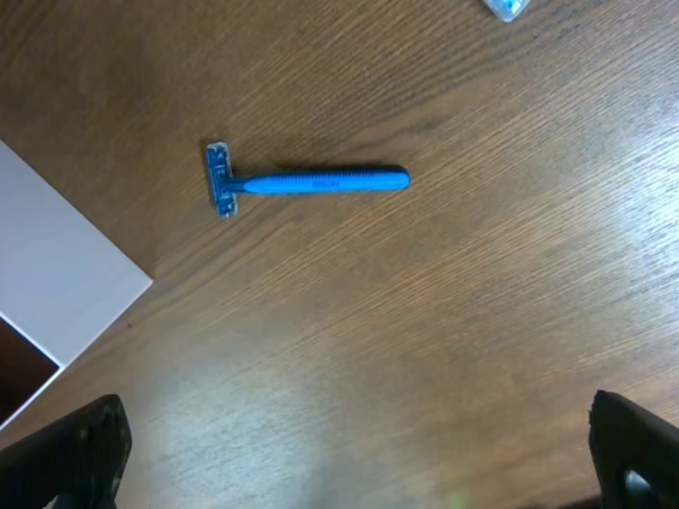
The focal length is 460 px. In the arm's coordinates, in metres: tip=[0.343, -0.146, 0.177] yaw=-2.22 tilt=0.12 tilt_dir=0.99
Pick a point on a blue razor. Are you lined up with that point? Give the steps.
Blue razor: at (388, 177)
Going straight down, the gripper lands at: (389, 180)
Error right in the image ≈ -0.001 m
Error up in the image ≈ 0.002 m
Image right, in the arm's axes = (cos(yaw), sin(yaw)) = (cos(-2.22), sin(-2.22)) = (-0.605, -0.797)
Image up, in the arm's axes = (-sin(yaw), cos(yaw)) = (0.797, -0.605)
Move = error right * image right + error up * image up = -0.001 * (-0.605, -0.797) + 0.002 * (0.797, -0.605) = (0.002, 0.000) m
Goal = tip + move = (0.343, -0.146) + (0.002, 0.000) = (0.345, -0.146) m
Distance to move = sqrt(0.002^2 + 0.000^2) = 0.002 m
Lined up (within 0.02 m)? 0.002 < 0.02, so yes
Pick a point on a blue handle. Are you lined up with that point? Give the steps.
Blue handle: at (347, 181)
Going straight down, the gripper lands at: (389, 180)
Error right in the image ≈ -0.024 m
Error up in the image ≈ -0.001 m
Image right, in the arm's axes = (cos(yaw), sin(yaw)) = (cos(-2.22), sin(-2.22)) = (-0.605, -0.797)
Image up, in the arm's axes = (-sin(yaw), cos(yaw)) = (0.797, -0.605)
Move = error right * image right + error up * image up = -0.024 * (-0.605, -0.797) + (-0.001) * (0.797, -0.605) = (0.014, 0.020) m
Goal = tip + move = (0.343, -0.146) + (0.014, 0.020) = (0.357, -0.126) m
Distance to move = sqrt(0.014^2 + 0.020^2) = 0.024 m
Lined up (within 0.02 m)? 0.024 >= 0.02, so no
